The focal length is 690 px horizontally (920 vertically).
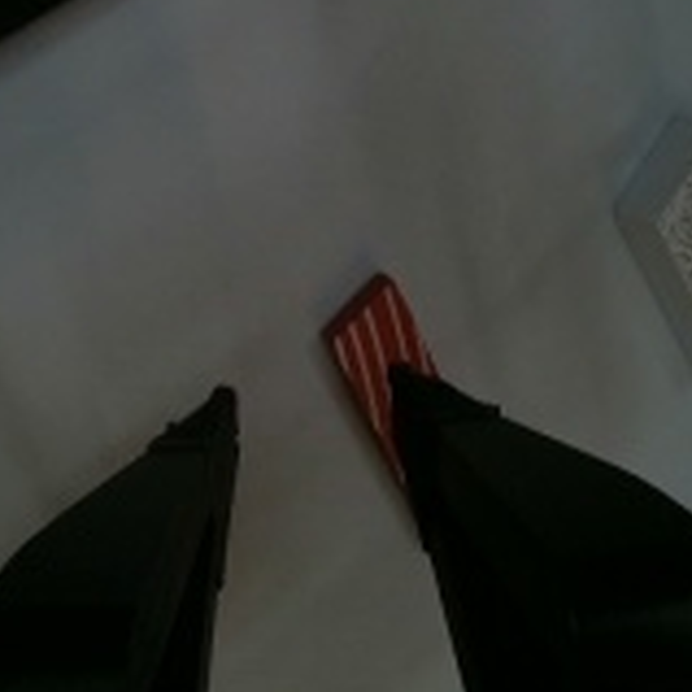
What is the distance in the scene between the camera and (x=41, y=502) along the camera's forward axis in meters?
0.198

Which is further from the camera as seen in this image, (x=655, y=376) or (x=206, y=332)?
(x=655, y=376)

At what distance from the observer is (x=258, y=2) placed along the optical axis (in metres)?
0.187

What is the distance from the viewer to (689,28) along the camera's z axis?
0.237 metres

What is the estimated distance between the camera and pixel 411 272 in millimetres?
223

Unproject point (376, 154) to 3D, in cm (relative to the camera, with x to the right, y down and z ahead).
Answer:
(0.9, -4.4, 20.9)

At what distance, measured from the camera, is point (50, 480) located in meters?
0.198

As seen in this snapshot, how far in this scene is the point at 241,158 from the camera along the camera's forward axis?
19.6cm

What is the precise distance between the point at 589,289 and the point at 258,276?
0.121 m

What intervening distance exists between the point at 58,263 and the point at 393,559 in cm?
13.7

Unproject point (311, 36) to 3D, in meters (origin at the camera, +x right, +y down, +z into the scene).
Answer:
(-0.010, -0.067, 0.194)

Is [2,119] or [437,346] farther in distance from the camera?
[437,346]

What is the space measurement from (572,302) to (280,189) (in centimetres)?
11.2

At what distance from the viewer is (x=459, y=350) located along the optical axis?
23.6cm

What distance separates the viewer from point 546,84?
0.223 m

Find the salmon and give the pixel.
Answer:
(385, 354)

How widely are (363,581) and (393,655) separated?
29 mm
